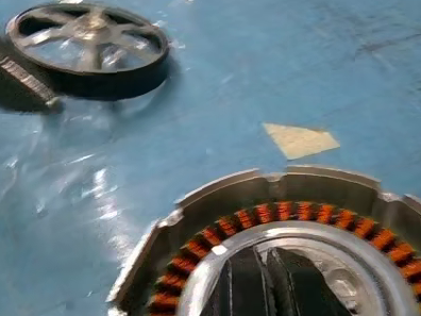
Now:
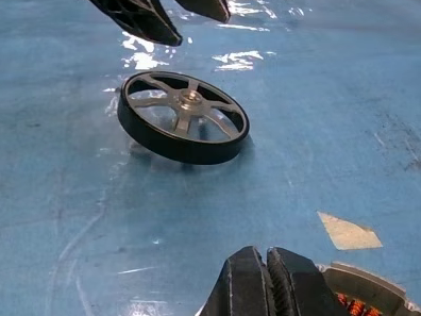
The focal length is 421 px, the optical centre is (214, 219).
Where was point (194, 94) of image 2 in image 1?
[97, 22]
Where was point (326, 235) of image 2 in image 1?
[276, 147]
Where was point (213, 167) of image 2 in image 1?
[137, 100]
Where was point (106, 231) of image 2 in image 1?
[23, 196]
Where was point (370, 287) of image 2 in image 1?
[336, 187]
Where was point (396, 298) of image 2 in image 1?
[368, 192]
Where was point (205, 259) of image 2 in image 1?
[143, 202]
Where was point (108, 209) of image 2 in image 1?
[22, 171]
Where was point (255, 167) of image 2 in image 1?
[187, 90]
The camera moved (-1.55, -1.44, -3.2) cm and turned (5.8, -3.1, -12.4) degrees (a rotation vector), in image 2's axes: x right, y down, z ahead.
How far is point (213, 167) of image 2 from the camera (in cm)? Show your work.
Match in image 1: (137, 100)
Lens distortion: small
Without the rotation = (137, 100) rotated by (-5.8, 3.1, 12.4) degrees = (184, 134)
Shift in y = 134 - 167 = -33 px
Pixels from centre = 134 - 219 = -85 px
Depth = (focal length × move down - pixels from centre × move ahead) / shift = (421 × (-1.44) - (-85) × (-3.2)) / (-33) = (-606.24 - 272) / (-33) = -878.24 / (-33) = 26.6 cm
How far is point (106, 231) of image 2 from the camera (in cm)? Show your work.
Match in image 1: (23, 196)
Lens distortion: small
Without the rotation = (23, 196) rotated by (-5.8, 3.1, 12.4) degrees = (55, 201)
Shift in x = 55 - 106 = -51 px
Pixels from centre = 55 - 214 = -159 px
Depth = (focal length × move right - pixels from centre × move ahead) / shift = (421 × (-1.55) - (-159) × (-3.2)) / (-51) = (-652.55 - 508.8) / (-51) = -1161.35 / (-51) = 22.8 cm
